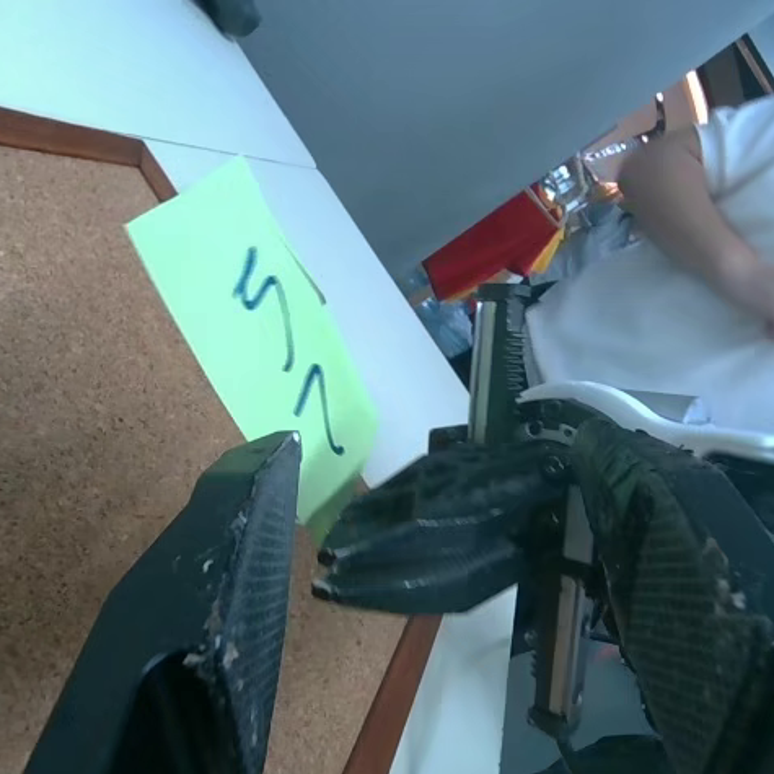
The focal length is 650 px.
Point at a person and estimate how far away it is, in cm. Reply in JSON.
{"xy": [714, 277], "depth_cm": 79.2}
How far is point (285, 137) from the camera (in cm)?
64.2
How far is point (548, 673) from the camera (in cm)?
16.1
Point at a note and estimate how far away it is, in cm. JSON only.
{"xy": [268, 326], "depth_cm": 13.3}
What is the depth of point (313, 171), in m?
0.667
